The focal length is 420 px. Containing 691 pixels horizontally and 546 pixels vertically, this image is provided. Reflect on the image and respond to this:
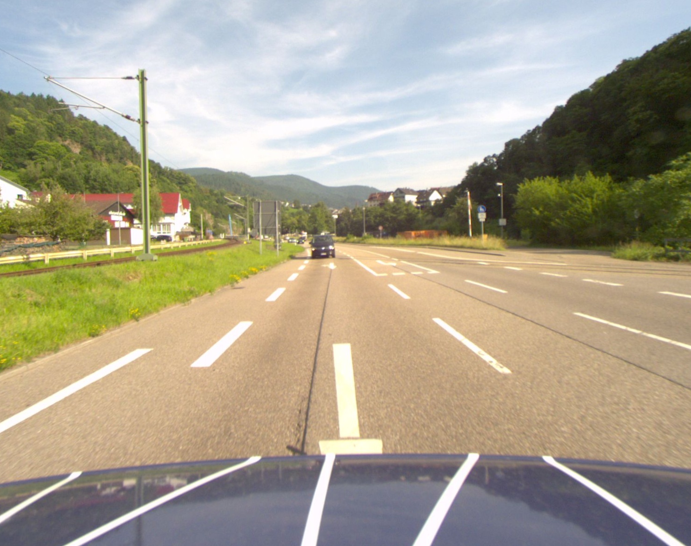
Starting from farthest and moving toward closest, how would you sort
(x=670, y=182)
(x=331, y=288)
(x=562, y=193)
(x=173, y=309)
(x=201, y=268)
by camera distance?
(x=562, y=193)
(x=670, y=182)
(x=201, y=268)
(x=331, y=288)
(x=173, y=309)

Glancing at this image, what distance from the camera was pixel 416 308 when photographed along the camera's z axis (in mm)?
9886

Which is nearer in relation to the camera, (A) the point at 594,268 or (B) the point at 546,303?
(B) the point at 546,303

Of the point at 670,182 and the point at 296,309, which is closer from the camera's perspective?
the point at 296,309

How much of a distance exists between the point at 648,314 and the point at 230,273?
48.2 ft

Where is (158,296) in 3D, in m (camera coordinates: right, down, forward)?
(-5.09, 0.59, 11.33)

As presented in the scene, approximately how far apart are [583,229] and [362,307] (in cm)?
3345

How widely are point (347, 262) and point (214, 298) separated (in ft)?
50.9

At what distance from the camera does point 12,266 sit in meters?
19.3

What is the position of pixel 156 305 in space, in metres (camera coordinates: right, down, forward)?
(-4.67, 0.77, 10.28)

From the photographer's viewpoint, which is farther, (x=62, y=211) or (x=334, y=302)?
(x=62, y=211)

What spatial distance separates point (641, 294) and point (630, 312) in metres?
2.83

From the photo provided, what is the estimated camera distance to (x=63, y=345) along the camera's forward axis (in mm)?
6524

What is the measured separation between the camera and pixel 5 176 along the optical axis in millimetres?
70099

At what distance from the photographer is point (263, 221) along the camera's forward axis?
35.9 meters

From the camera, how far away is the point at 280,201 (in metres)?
35.7

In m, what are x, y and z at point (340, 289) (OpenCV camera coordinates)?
(-0.21, 0.50, 14.09)

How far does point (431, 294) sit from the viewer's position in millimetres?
12075

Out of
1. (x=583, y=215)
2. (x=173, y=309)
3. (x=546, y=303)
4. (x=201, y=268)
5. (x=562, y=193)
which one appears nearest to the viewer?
(x=546, y=303)

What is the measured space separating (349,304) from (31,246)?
30.3 m

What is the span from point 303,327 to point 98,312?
13.4 feet

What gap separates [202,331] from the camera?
8183mm

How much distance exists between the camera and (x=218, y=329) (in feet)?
27.6
